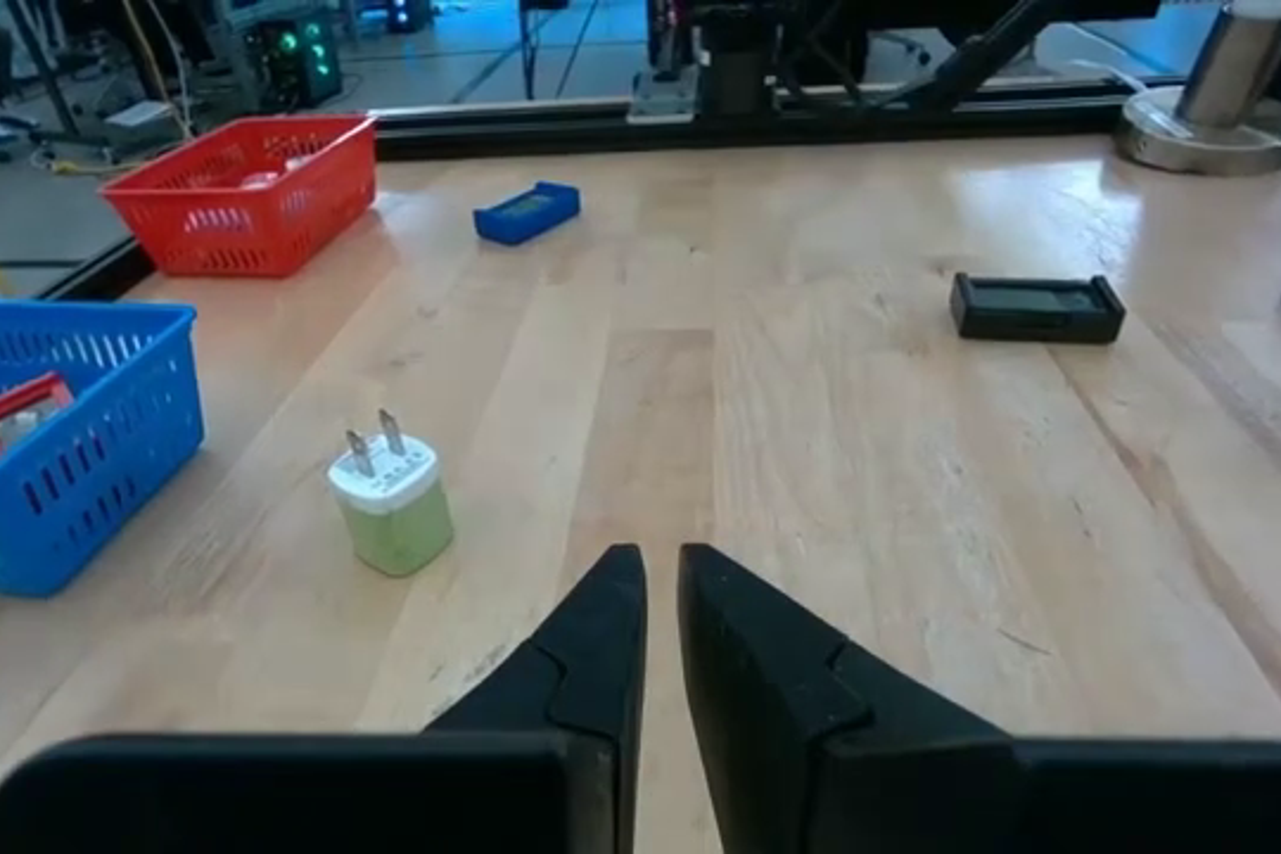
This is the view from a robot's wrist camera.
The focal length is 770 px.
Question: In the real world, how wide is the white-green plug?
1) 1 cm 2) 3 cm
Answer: 2

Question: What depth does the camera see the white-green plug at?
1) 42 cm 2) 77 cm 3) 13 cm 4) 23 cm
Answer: 4

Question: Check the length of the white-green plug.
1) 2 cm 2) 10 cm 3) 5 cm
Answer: 3

